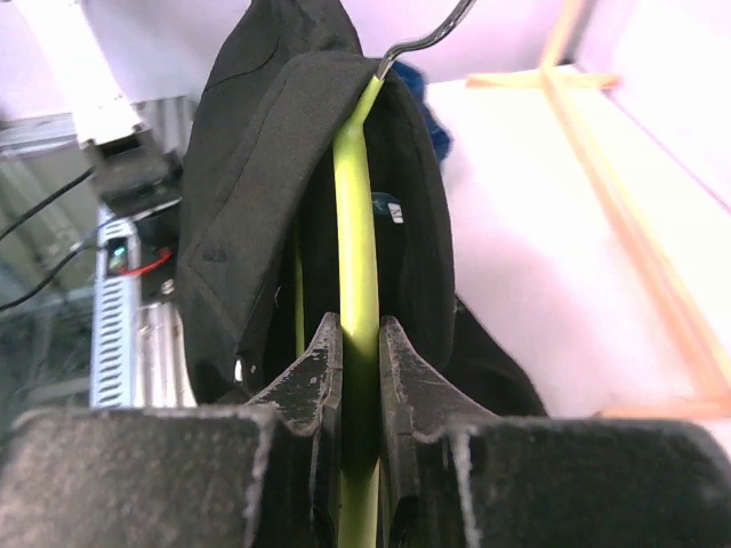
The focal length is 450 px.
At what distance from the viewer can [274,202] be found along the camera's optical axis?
15.1cm

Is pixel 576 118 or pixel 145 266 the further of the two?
pixel 576 118

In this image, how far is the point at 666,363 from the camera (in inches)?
19.14

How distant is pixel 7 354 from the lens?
98.4cm

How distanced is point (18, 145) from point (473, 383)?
2.439 ft

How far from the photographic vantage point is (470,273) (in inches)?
21.63

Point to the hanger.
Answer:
(356,227)

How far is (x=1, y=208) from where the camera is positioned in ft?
2.328

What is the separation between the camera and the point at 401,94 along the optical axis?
0.455 ft

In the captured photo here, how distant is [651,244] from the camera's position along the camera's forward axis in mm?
547

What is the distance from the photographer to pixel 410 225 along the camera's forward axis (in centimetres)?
16.7

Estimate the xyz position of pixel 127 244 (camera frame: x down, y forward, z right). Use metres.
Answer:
(-0.036, 0.555, -0.303)

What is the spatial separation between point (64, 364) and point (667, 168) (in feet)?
4.004

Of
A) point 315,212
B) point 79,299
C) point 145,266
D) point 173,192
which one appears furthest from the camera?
point 79,299

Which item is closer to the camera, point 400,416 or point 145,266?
point 400,416

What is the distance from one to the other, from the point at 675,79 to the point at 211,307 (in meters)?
0.818

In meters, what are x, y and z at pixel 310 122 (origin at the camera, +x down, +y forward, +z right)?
(-0.048, 0.140, -0.019)
